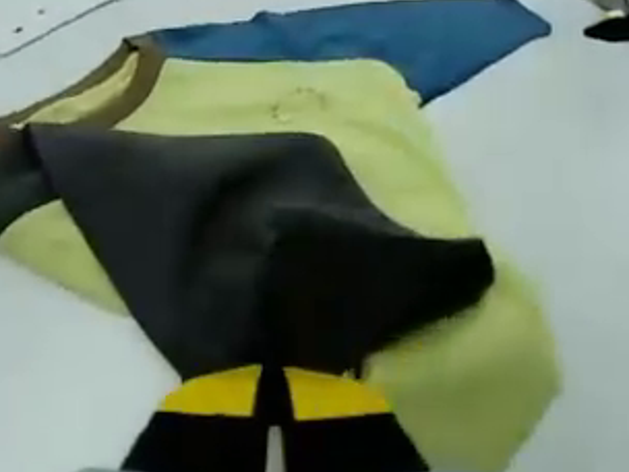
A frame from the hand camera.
1. Tell me how far into the scene the spot at pixel column 588, row 272 sits, measured from the camera. [cm] Number only.
23.4
2. Tell me how far into the scene the spot at pixel column 106, row 321 sits, measured from the camera. [cm] Number only.
17.5
3. Tell me how far into the scene the garment at column 311, row 145 sits, measured from the camera. [cm] Number only.
20.4
4. Tell me how far into the scene the spot at pixel column 621, row 272 sits, measured from the camera. [cm] Number only.
23.9
5. Tell me how far into the scene the spot at pixel column 44, row 50 sits, measured from the camera. [cm] Number only.
27.5
6. Tell me how far into the scene the spot at pixel column 435, row 156 sits, measured from the camera. [cm] Number only.
23.2
